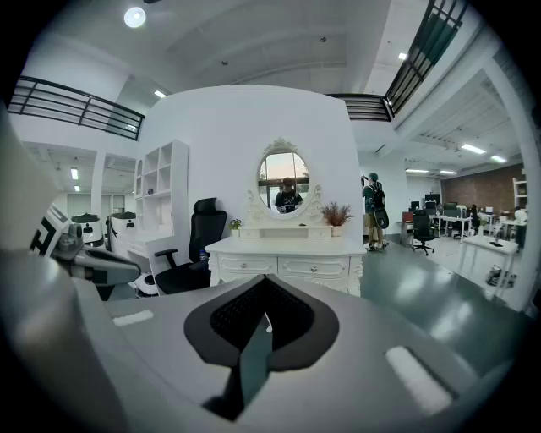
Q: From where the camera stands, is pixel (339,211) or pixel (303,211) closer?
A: pixel (339,211)
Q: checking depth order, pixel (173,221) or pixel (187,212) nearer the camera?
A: pixel (173,221)
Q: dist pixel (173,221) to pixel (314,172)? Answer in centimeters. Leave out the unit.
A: 153
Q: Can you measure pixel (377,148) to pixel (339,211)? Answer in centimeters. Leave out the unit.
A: 320
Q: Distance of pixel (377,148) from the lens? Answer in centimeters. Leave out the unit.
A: 250
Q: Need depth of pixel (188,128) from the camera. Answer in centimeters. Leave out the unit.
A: 138
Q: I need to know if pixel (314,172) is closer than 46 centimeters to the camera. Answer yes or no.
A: No
